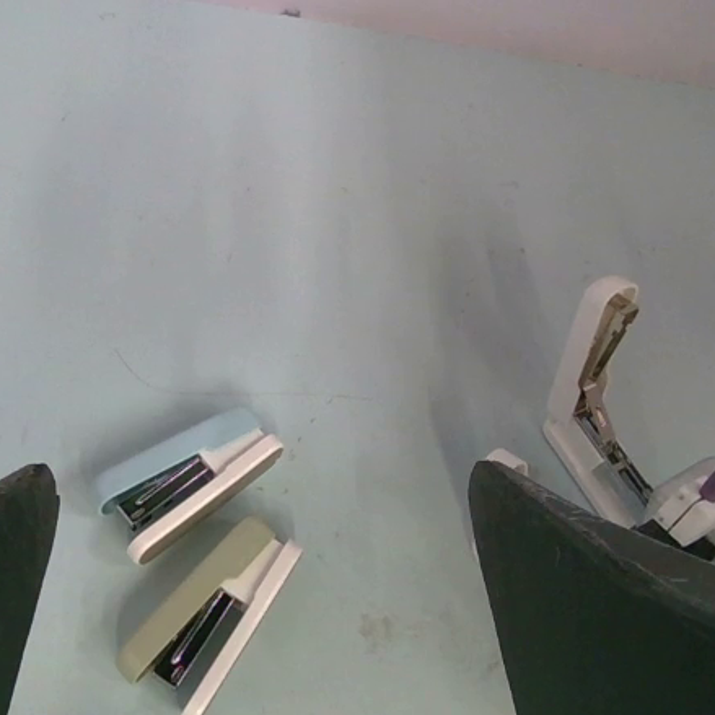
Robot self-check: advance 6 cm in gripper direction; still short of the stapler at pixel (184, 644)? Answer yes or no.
no
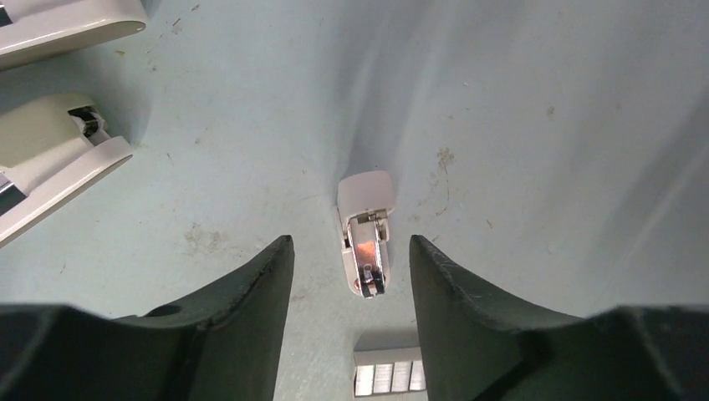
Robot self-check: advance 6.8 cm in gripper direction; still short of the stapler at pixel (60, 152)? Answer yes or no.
no
